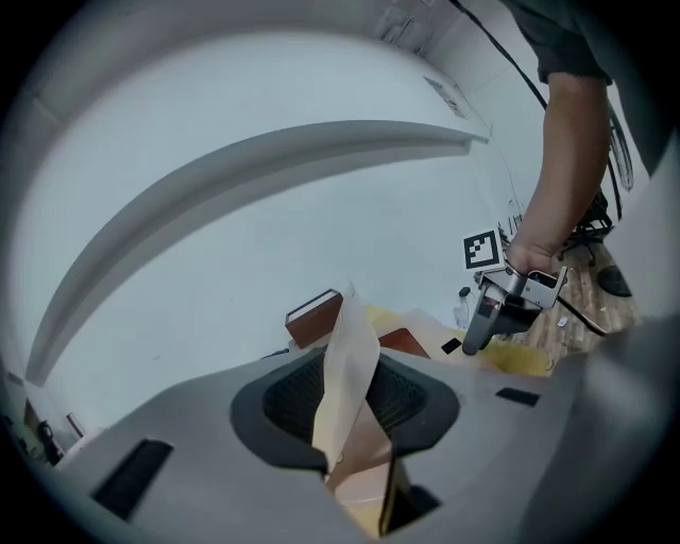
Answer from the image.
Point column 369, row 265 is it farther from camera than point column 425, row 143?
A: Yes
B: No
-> B
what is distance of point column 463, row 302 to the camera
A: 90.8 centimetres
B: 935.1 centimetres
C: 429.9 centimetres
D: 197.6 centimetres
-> A
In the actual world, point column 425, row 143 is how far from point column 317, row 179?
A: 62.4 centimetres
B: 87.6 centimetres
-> B
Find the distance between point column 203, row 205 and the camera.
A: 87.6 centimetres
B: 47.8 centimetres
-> B
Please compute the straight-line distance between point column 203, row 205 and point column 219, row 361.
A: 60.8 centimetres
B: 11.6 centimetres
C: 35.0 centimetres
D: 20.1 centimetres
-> A
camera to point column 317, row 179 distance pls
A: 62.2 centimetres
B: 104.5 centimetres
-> A
